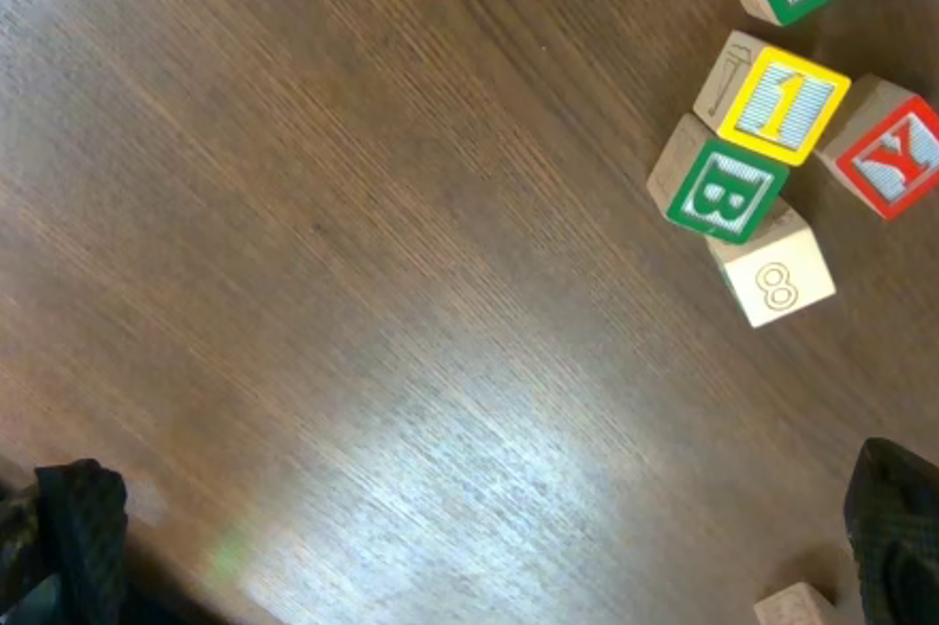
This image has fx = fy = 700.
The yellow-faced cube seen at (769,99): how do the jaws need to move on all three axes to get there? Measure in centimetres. 9.2 centimeters right; 2.2 centimeters up; 13.7 centimeters forward
